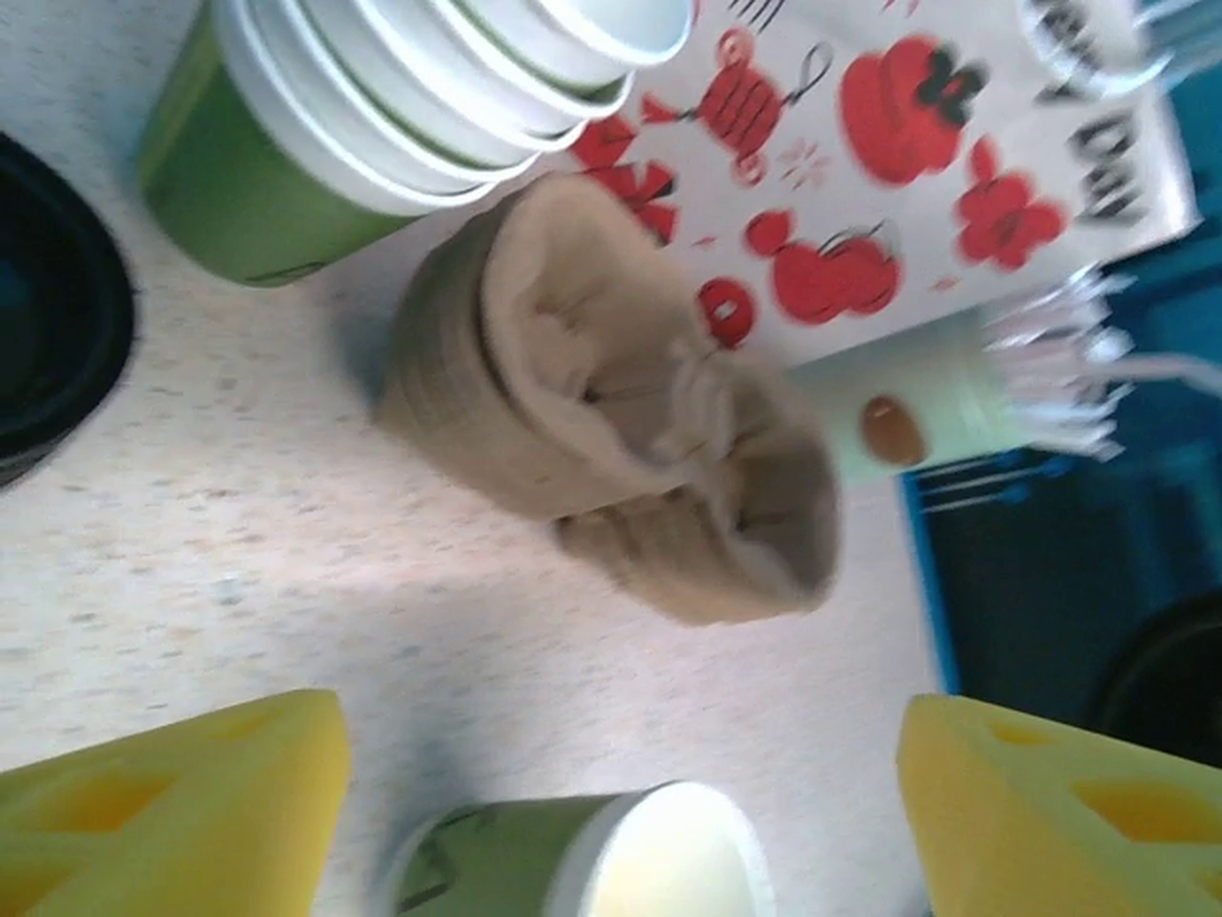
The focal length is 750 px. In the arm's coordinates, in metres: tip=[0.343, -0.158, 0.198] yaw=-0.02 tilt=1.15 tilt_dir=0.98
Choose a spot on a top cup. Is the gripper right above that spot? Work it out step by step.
Top cup: pixel (579, 42)
Spot straight below the gripper: (114, 748)
Gap right in the image: about -0.001 m
Gap up in the image: about 0.133 m
Image right, in the arm's axes = (cos(yaw), sin(yaw)) = (cos(-0.02), sin(-0.02)) = (1.000, -0.020)
Image up, in the arm's axes = (-sin(yaw), cos(yaw)) = (0.020, 1.000)
Move = gap right * image right + gap up * image up = -0.001 * (1.000, -0.020) + 0.133 * (0.020, 1.000) = (0.002, 0.133) m
New position = tip + move = (0.343, -0.158) + (0.002, 0.133) = (0.345, -0.025) m
Length of the move = sqrt(0.002^2 + 0.133^2) = 0.133 m
Lined up (within 0.02 m)? 0.133 >= 0.02, so no
